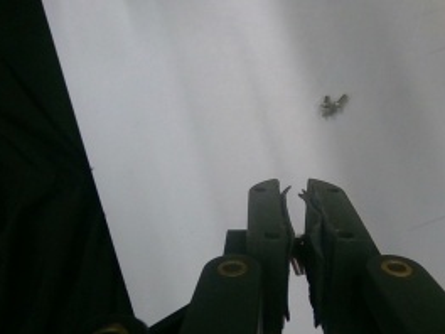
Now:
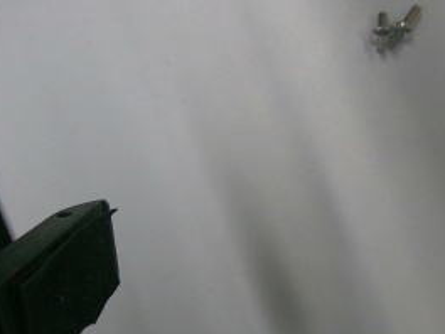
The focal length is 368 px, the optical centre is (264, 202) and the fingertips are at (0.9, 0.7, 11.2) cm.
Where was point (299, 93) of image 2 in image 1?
[278, 134]
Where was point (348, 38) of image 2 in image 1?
[308, 107]
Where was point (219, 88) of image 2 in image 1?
[234, 127]
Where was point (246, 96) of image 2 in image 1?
[249, 133]
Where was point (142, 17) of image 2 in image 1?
[193, 84]
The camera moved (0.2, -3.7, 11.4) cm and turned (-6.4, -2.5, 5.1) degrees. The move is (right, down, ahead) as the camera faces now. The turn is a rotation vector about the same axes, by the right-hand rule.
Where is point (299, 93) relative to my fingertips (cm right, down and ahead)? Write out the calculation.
Same point in image 1: (278, 134)
Lens distortion: small
Without the rotation = (278, 134) rotated by (6.4, 2.5, -5.1) degrees = (287, 89)
Parallax in x = 287 − 299 = -12 px
Pixels from centre = 287 − 264 = 23 px
Depth = (focal length × move right − pixels from centre × move ahead) ÷ parallax = (368 × 0.2 − 23 × 11.4) ÷ (-12) = (73.6 − 262.2) ÷ (-12) = -188.6 ÷ (-12) = 15.7 cm
Right of the camera = (x − centre x) × depth ÷ focal length = (299 − 264) × 15.7 ÷ 368 = 1.5 cm
Down from the camera = (y − centre y) × depth ÷ focal length = (93 − 202) × 15.7 ÷ 368 = -4.7 cm
Offset = (right, down, depth) − fingertips = (1.5, -4.7, 15.7) − (0.9, 0.7, 11.2) = (0.6, -5.4, 4.5) cm
Between the fingers? no
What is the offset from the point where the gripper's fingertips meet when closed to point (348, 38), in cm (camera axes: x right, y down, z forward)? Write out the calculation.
Same point in image 1: (308, 107)
Lens distortion: small
Without the rotation = (308, 107) rotated by (6.4, 2.5, -5.1) degrees = (315, 57)
Parallax in x = 315 − 348 = -33 px
Pixels from centre = 315 − 264 = 51 px
Depth = (focal length × move right − pixels from centre × move ahead) ÷ parallax = (368 × 0.2 − 51 × 11.4) ÷ (-33) = (73.6 − 581.4) ÷ (-33) = -507.8 ÷ (-33) = 15.4 cm
Right of the camera = (x − centre x) × depth ÷ focal length = (348 − 264) × 15.4 ÷ 368 = 3.5 cm
Down from the camera = (y − centre y) × depth ÷ focal length = (38 − 202) × 15.4 ÷ 368 = -6.9 cm
Offset = (right, down, depth) − fingertips = (3.5, -6.9, 15.4) − (0.9, 0.7, 11.2) = (2.6, -7.6, 4.2) cm
Between the fingers? no
